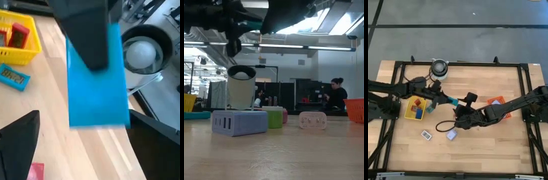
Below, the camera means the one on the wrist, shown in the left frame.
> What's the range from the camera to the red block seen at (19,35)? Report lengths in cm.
33.4 centimetres
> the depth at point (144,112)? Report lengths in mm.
496 millimetres
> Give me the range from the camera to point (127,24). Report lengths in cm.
316.8 centimetres
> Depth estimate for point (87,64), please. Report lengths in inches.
3.7 inches
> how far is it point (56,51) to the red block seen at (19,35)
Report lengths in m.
0.120 metres
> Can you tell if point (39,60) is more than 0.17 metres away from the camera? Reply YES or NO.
YES
